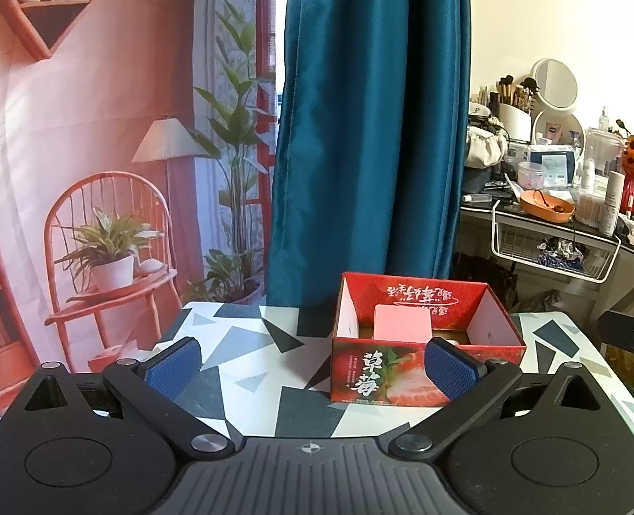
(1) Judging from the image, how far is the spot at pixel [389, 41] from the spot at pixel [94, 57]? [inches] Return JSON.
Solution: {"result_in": 29.0}
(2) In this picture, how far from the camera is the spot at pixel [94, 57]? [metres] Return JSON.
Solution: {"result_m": 0.654}
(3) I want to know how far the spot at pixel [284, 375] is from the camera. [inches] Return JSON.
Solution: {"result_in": 23.1}
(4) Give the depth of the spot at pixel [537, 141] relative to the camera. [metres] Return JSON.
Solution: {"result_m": 0.969}
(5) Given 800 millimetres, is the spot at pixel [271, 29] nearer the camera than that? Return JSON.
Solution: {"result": false}
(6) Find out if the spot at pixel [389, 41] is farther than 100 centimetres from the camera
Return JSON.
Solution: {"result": false}
